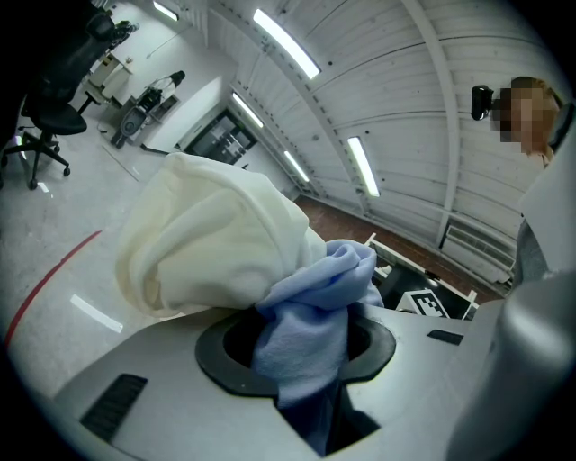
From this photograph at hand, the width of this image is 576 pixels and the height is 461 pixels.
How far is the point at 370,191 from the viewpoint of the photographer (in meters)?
2.336

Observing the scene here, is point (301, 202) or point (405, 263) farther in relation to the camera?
point (301, 202)

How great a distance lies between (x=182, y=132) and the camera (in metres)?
2.794

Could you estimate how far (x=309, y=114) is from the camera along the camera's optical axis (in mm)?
2316

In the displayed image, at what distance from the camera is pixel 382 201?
287.5cm

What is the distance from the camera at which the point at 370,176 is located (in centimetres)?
206.0

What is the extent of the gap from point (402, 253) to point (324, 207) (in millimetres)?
3021

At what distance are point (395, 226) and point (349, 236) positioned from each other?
120.5 cm

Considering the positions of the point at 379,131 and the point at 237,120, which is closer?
the point at 379,131

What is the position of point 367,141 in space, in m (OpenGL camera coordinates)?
(1.304, 1.513, -1.919)

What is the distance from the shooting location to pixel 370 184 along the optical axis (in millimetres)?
2192

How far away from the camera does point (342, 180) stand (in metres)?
3.556

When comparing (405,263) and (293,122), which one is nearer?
(405,263)

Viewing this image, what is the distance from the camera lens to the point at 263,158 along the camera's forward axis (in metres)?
4.762

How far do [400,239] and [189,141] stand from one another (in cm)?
716.1

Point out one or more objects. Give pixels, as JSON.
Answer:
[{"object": "cloth", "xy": [315, 307]}]

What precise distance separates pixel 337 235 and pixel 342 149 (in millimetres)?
2279

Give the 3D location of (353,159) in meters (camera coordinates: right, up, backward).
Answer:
(1.318, 1.500, -2.577)
